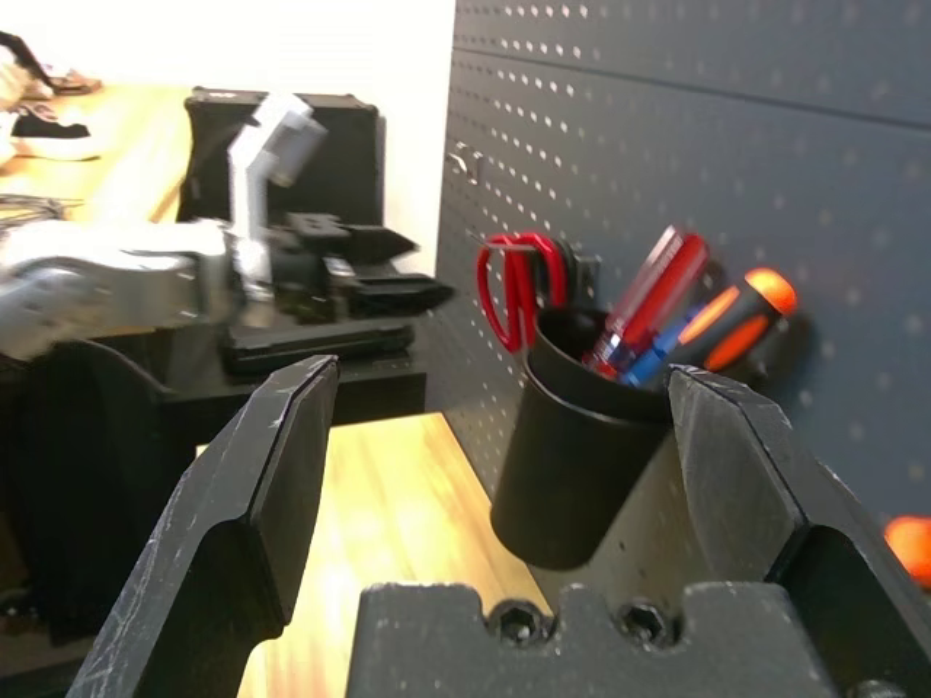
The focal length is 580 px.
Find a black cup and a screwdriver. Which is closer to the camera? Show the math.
Black cup: pixel (582, 435), depth ≈ 24.5 cm
Screwdriver: pixel (658, 291), depth ≈ 27.6 cm
Depths: 24.5 < 27.6
Closer to the camera: black cup
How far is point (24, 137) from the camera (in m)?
1.189
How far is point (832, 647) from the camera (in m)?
0.074
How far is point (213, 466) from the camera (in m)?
0.086
